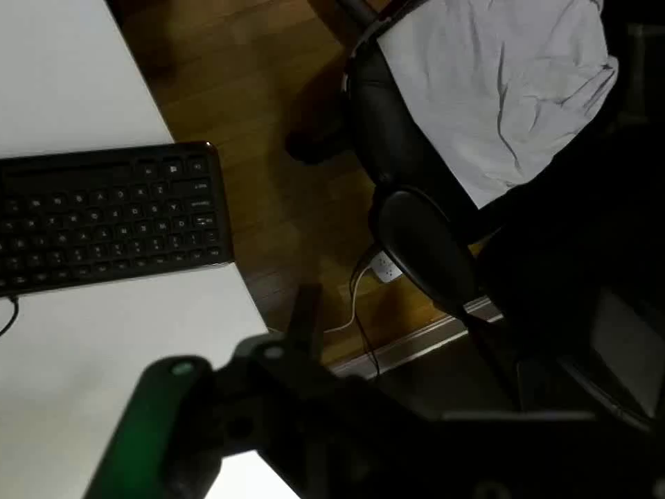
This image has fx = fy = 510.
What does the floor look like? The floor is brown and looks like wood.
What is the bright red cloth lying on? The cloth is pale grey or white rather than red, and it is lying on a black chair.
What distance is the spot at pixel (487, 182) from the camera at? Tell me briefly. Roughly 94.5 cm.
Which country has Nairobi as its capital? Kenya
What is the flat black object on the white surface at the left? It is a computer keyboard.
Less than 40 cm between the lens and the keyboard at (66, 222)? no
